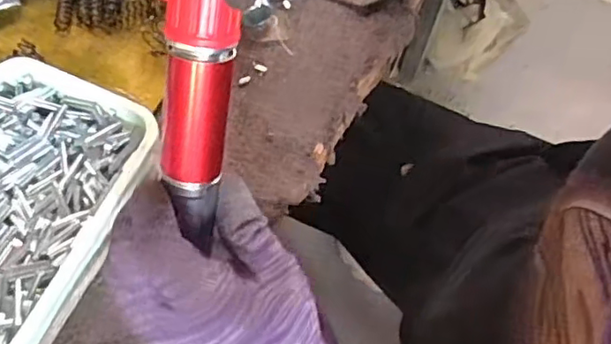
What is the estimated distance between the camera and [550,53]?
3.820ft

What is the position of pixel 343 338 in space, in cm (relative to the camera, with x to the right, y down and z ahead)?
(5.2, 23.9, 90.5)

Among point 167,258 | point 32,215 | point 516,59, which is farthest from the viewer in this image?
point 516,59

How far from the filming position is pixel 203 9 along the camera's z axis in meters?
0.231

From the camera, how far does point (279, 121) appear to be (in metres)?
0.408

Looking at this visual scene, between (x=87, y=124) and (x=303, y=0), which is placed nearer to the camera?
(x=87, y=124)

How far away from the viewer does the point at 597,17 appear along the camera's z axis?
1189 millimetres

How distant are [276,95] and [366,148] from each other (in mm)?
192

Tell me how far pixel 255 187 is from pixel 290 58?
10.7 cm

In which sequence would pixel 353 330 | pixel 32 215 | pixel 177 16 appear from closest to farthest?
pixel 177 16 < pixel 32 215 < pixel 353 330

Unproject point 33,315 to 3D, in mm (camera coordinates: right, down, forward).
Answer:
(-146, 77, 310)

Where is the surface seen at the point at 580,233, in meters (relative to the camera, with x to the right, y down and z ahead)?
(0.120, 0.026, 0.288)

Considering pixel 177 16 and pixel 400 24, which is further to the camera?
pixel 400 24

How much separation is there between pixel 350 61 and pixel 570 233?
0.644ft

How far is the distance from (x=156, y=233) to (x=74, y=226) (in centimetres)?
11.1

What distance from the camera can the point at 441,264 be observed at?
0.544m

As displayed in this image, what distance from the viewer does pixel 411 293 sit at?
569mm

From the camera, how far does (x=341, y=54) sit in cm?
43.8

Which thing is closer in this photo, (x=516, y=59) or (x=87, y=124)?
(x=87, y=124)

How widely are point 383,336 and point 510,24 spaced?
2.070ft

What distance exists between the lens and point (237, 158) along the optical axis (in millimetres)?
396

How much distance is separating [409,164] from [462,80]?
2.038 feet

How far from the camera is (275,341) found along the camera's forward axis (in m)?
0.281
